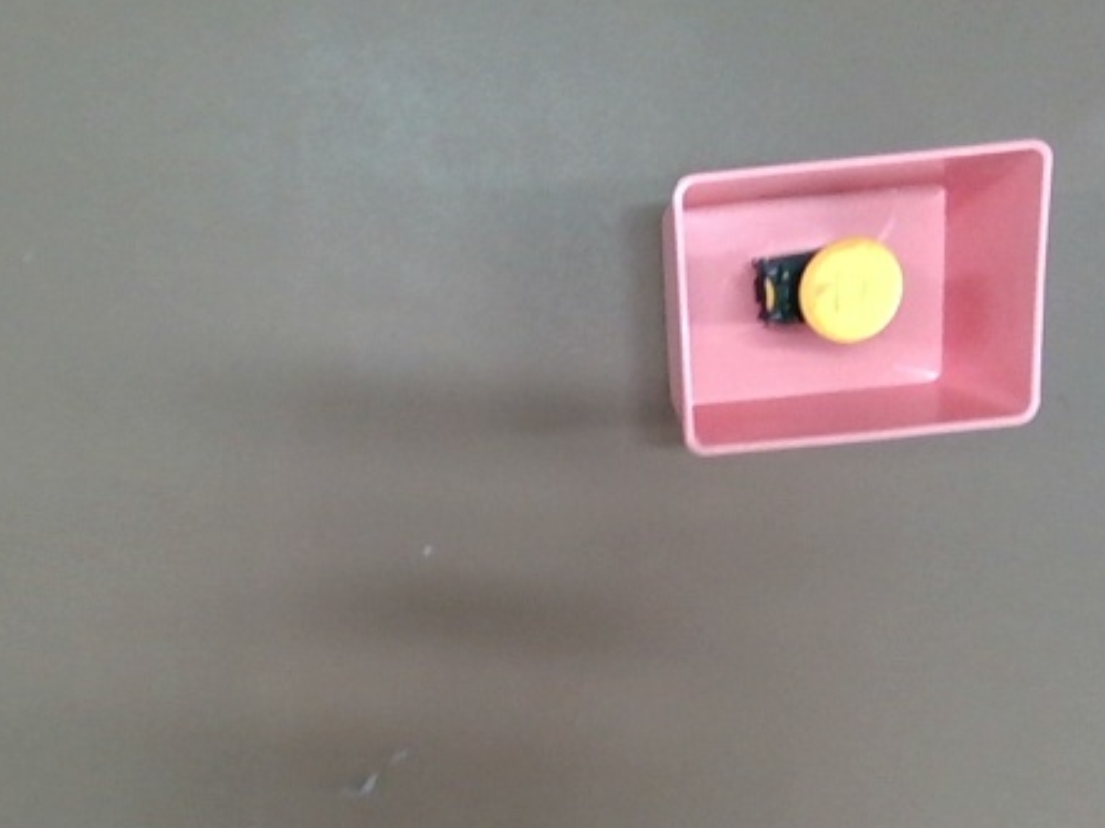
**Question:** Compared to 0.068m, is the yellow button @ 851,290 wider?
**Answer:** no

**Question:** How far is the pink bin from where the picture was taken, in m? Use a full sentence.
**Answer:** Along the camera's viewing axis, the pink bin is 0.422m out.

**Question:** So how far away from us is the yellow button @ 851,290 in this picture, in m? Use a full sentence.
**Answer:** By my estimate, the yellow button @ 851,290 is 0.363m from the camera.

